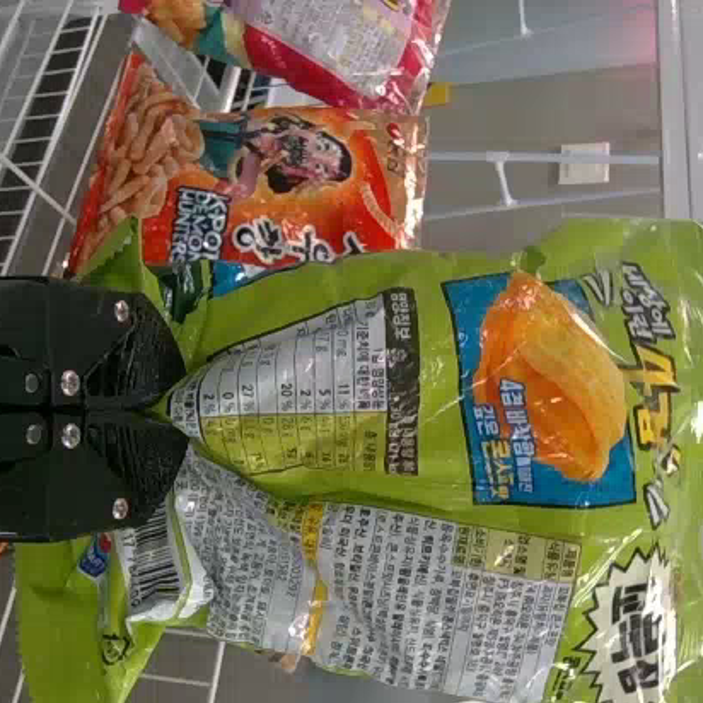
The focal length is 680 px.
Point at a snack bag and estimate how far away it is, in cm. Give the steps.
Position in the image: (265, 188)
Edge pixels: (98, 161), (415, 234)
Apparent span = sqrt((415 - 98)^2 + (234 - 161)^2) = 325 px
True span ≈ 20.5 cm
Depth = focal length * true span / apparent span = 680 * 20.5 / 325 = 42.9 cm
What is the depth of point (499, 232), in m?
1.654
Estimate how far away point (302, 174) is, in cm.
42.7
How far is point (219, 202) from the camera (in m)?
0.415
